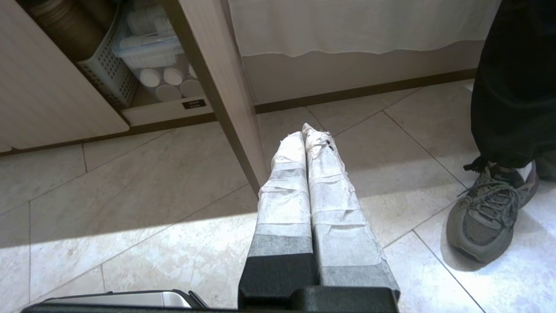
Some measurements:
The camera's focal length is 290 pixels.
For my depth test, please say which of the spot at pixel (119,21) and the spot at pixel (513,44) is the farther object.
The spot at pixel (119,21) is deeper.

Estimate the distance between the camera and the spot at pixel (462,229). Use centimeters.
Close to 64.7 cm.

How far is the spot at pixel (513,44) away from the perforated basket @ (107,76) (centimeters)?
It's about 100.2 cm.

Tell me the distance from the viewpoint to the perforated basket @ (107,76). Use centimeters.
Its depth is about 88.2 cm.

